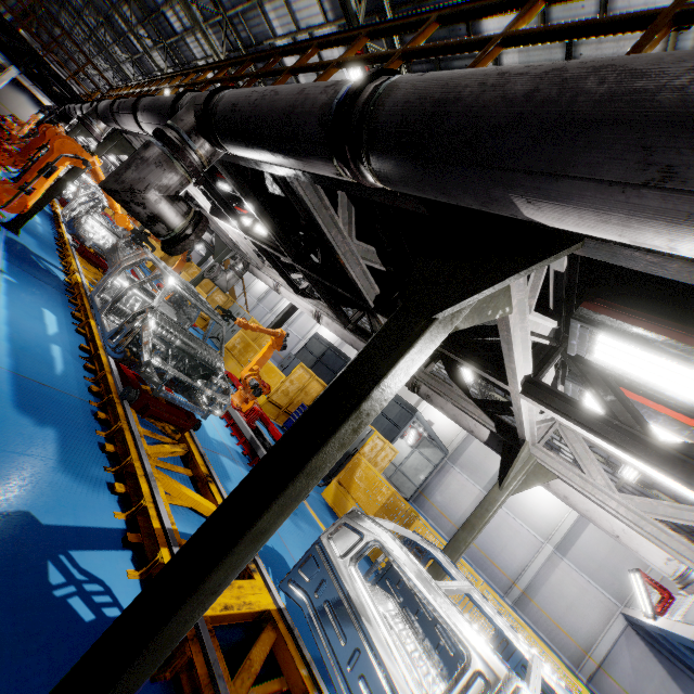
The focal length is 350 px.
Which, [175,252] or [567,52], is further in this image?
[567,52]

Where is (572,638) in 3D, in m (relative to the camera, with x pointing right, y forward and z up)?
(12.05, 18.58, -15.59)

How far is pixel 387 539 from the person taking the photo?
2.29 m

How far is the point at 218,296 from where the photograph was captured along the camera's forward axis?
17750 mm

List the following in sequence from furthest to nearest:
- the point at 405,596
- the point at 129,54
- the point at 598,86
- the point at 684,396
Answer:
the point at 129,54, the point at 405,596, the point at 684,396, the point at 598,86

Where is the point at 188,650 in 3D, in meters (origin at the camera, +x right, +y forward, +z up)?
(-1.16, 2.52, -2.20)

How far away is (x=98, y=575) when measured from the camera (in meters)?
2.72

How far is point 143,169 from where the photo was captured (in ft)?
10.4

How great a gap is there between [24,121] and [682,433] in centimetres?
4763

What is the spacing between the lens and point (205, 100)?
116 inches

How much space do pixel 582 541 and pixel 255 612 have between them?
79.2 ft

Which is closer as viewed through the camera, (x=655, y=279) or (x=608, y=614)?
(x=655, y=279)

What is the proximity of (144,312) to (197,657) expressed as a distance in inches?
178

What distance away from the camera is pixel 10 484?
279cm

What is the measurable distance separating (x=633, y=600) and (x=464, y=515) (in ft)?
29.7

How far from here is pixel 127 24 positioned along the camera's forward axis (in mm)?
15617

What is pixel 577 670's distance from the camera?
17781mm

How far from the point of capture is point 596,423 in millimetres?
2770

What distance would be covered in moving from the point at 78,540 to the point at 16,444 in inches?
44.3

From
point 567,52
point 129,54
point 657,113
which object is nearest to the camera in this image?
point 657,113

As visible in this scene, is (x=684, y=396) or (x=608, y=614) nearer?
(x=684, y=396)

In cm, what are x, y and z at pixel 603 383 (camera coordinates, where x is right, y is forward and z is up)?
(214, 290, -30)

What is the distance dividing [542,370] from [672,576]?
9.38 ft
